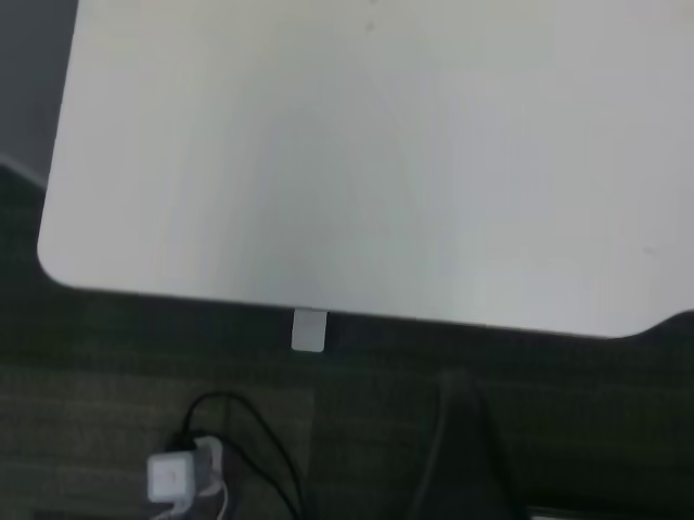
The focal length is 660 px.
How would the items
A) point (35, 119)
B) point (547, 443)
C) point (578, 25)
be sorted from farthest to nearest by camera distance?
point (547, 443), point (35, 119), point (578, 25)

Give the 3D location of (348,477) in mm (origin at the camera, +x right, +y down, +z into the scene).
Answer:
(-12, 418, 1327)

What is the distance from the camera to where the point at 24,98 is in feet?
2.894

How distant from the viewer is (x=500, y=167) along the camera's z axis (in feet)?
1.547

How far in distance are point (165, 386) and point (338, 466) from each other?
0.391m

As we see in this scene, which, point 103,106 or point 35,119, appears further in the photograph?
point 35,119

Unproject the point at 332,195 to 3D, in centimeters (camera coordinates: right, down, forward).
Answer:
(-1.6, -5.2, 47.3)

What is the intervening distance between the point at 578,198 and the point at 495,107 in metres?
0.088

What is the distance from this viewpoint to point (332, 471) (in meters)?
1.330

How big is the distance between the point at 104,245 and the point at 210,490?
0.949 m

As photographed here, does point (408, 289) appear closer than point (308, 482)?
Yes

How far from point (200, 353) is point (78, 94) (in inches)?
37.28

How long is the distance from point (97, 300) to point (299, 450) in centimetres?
52.9

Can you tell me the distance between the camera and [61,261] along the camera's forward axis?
18.53 inches

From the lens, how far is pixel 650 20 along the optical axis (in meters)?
0.487

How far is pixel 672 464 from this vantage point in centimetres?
130.5

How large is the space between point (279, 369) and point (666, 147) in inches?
40.09

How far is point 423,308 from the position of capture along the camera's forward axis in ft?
1.494

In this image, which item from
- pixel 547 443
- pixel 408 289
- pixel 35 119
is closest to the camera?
pixel 408 289

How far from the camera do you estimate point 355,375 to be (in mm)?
1362

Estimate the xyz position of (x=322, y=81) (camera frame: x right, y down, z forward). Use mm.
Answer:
(-23, -137, 488)

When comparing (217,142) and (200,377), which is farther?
(200,377)

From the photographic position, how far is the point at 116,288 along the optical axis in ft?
1.529
